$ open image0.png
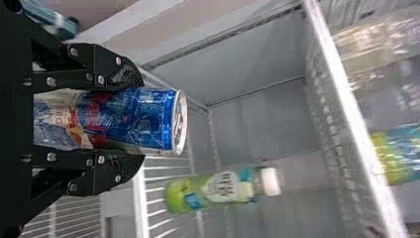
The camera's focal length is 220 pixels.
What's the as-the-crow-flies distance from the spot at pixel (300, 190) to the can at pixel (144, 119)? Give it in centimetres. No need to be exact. around 50 centimeters
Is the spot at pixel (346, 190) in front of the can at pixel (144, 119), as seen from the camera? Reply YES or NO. NO
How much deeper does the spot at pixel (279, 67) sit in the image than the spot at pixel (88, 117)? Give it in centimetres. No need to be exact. around 34 centimeters
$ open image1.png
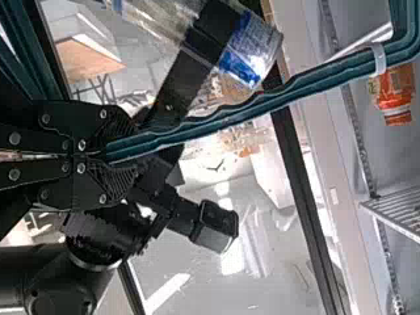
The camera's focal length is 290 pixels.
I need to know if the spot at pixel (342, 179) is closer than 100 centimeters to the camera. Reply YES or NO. YES
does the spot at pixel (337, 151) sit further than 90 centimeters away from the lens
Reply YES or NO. NO
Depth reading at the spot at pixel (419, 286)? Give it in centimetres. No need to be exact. around 59 centimeters
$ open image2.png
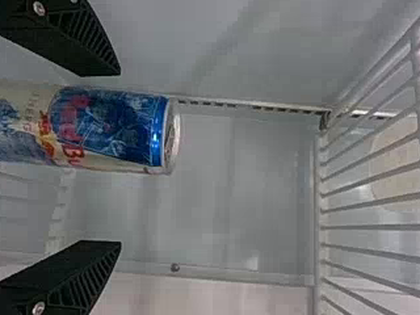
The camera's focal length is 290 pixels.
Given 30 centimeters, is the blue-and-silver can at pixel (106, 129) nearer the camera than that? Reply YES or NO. YES
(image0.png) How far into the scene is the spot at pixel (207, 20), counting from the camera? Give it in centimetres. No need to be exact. around 30 centimeters
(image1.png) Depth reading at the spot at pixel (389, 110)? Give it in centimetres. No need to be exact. around 44 centimeters
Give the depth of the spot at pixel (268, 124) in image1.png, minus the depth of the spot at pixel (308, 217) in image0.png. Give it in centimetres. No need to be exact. 14 centimeters
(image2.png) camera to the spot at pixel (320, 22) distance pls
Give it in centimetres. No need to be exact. around 19 centimeters
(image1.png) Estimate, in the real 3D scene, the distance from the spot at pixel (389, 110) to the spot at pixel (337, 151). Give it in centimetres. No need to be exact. around 15 centimeters
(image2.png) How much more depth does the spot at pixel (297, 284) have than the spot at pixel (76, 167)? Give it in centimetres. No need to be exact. around 12 centimeters
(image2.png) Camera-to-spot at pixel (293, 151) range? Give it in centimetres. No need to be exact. around 34 centimeters
